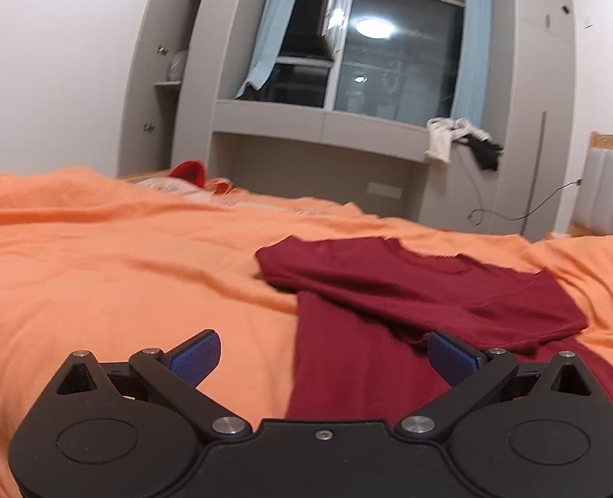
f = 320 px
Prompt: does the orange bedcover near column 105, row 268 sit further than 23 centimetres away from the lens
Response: Yes.

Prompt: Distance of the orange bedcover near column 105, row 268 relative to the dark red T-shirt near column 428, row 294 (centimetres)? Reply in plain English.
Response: Straight line: 40 centimetres.

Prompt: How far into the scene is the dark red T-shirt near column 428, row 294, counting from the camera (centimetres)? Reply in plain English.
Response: That's 40 centimetres.

